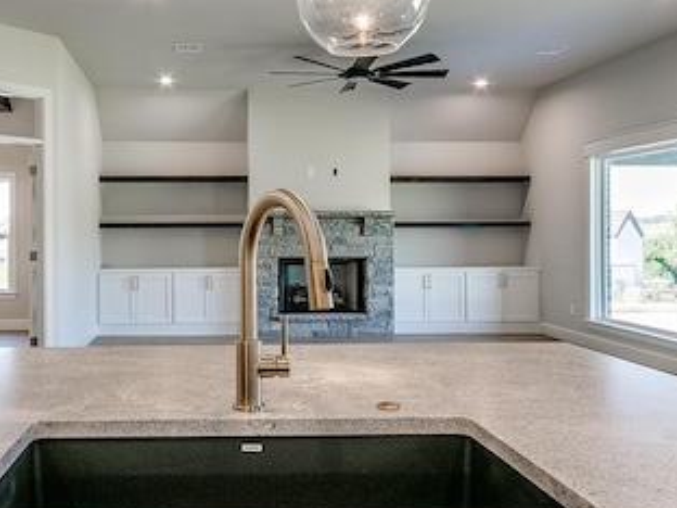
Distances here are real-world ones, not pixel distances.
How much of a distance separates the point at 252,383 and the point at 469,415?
15.3 inches

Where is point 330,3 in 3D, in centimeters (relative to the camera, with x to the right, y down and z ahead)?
(-2, -66, 166)

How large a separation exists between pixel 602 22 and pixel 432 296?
3.74m

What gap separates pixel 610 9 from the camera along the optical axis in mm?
4798

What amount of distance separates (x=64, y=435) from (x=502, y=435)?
731mm

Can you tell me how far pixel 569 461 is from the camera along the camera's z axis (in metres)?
0.92

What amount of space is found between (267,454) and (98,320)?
6779mm

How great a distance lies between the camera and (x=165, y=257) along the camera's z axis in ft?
26.1

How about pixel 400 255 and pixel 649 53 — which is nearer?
pixel 649 53

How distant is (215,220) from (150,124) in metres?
1.41

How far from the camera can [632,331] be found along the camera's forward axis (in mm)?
6330

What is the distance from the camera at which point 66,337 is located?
5850 mm

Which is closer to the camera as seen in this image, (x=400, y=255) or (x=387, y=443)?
(x=387, y=443)

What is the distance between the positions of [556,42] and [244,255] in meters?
5.31

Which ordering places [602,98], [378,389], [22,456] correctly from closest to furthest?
1. [22,456]
2. [378,389]
3. [602,98]

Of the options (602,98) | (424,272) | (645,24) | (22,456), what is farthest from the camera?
(424,272)

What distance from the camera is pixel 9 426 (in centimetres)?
105

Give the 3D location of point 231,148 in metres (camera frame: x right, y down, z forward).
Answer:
(-1.38, -1.35, 8.04)

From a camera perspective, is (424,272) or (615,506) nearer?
(615,506)

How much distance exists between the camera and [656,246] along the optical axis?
6089 mm

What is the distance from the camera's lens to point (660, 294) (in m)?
6.05

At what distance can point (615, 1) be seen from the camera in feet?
15.1

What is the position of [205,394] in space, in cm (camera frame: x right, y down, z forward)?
(-27, 27, 127)
